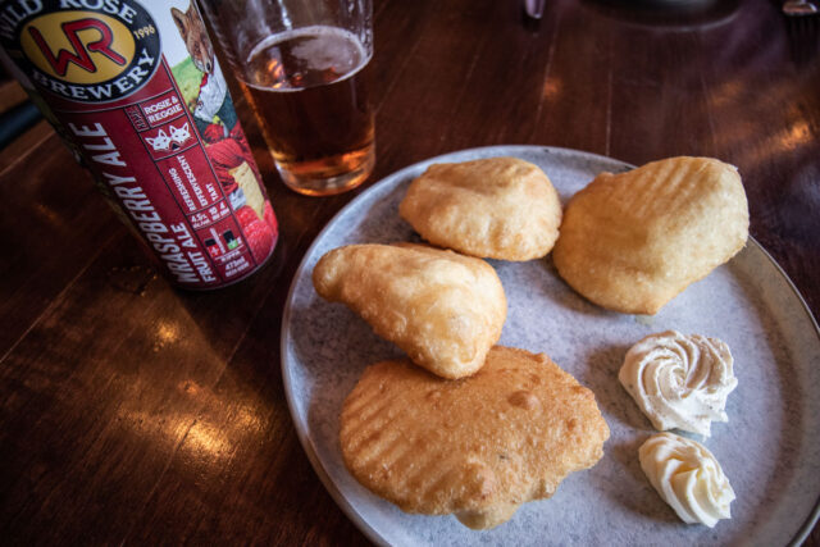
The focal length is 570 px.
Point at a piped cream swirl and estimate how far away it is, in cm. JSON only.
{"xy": [679, 381], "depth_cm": 24.5}
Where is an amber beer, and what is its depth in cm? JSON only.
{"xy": [314, 106], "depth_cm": 29.7}
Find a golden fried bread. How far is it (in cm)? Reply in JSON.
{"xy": [470, 436], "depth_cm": 21.4}
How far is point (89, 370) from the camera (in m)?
0.275
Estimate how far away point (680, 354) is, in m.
0.254
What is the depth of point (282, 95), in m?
0.289
